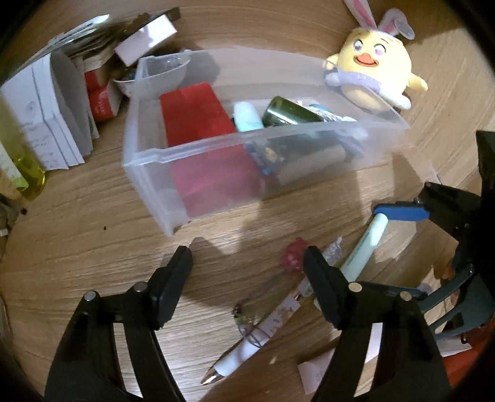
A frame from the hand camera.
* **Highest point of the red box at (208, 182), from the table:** 7 cm
